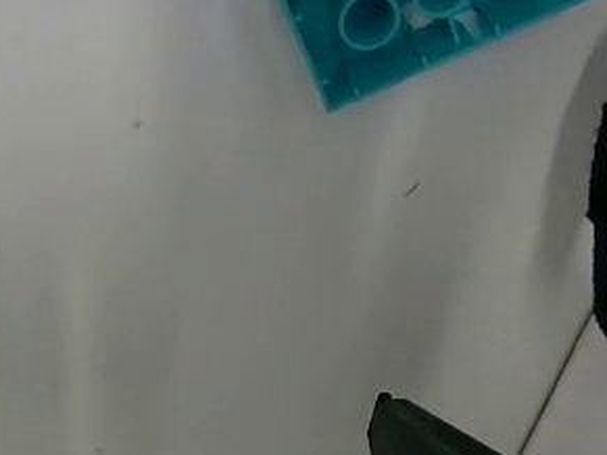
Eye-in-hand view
closer: point (293,186) or point (324,101) ... point (324,101)
point (324,101) ↔ point (603,447) distance ... 18.3 centimetres
depth at point (311,430) ... 28.6 centimetres
sensor-to-point (434,86) distance ... 21.7 centimetres
depth to point (455,378) ... 27.7 centimetres
point (603,447) observed depth ... 29.9 centimetres
true distance point (176,245) to point (434,86) ... 8.2 centimetres
